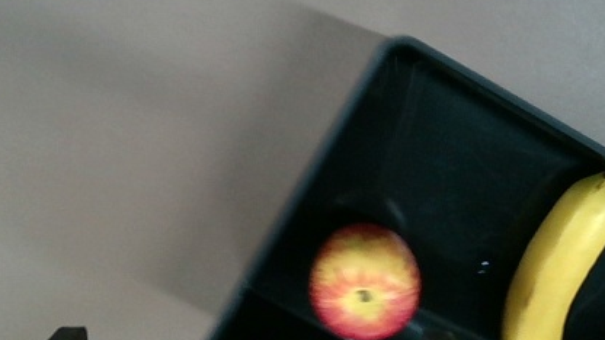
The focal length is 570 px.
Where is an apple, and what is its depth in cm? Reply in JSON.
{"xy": [364, 284], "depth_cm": 36.1}
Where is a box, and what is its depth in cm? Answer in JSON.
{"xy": [432, 141], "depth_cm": 39.5}
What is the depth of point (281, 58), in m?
0.390
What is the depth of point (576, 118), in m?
0.380
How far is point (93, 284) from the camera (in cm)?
46.1
